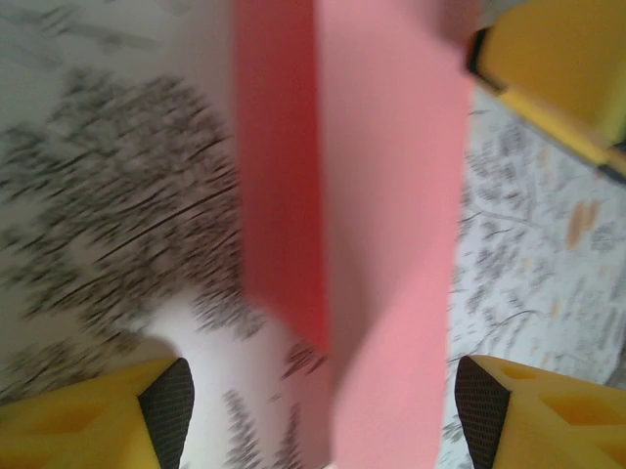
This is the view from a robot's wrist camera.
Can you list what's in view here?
Pink and red strip, dark-patterned pale surface, yellow object at upper right, two gripper fingers
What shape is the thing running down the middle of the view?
A long, narrow strip
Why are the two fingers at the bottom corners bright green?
They aren't green; they are yellow with black at the tips.
Which of the paper at pixel column 381, row 243 and the point at column 29, row 387 is the camera farther from?
the paper at pixel column 381, row 243
